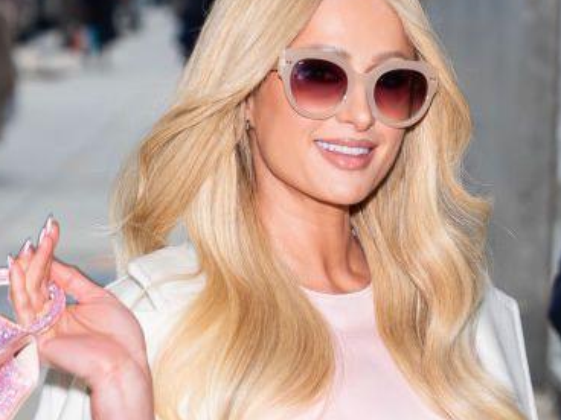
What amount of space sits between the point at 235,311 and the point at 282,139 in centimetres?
28

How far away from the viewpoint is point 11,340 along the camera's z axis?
241 centimetres

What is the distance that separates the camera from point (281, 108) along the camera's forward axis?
2875mm

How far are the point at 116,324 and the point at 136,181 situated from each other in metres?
0.58

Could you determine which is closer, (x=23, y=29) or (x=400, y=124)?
(x=400, y=124)

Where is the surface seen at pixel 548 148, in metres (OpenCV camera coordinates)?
(1.16, -0.27, 8.54)

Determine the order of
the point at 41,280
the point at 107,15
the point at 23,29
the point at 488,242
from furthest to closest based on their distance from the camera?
the point at 23,29, the point at 107,15, the point at 488,242, the point at 41,280

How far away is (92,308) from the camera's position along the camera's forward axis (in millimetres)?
2487

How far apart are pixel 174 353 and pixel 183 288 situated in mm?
134

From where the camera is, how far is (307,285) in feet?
9.62

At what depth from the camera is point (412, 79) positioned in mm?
2864

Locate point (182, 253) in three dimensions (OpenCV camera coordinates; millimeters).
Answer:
(-144, 64, 2885)

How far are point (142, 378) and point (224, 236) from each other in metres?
0.44

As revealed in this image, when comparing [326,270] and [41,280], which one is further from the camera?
[326,270]

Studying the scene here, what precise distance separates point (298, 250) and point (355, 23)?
0.37 meters

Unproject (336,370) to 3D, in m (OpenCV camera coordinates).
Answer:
(0.08, 0.23, 2.80)

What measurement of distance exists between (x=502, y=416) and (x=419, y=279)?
0.28 meters

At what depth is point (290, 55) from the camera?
279 centimetres

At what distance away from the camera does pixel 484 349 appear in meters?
3.03

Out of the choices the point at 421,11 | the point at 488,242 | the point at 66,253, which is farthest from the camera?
the point at 66,253

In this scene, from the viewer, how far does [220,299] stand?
9.13ft

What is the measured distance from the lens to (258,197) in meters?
3.00

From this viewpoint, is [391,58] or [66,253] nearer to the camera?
[391,58]
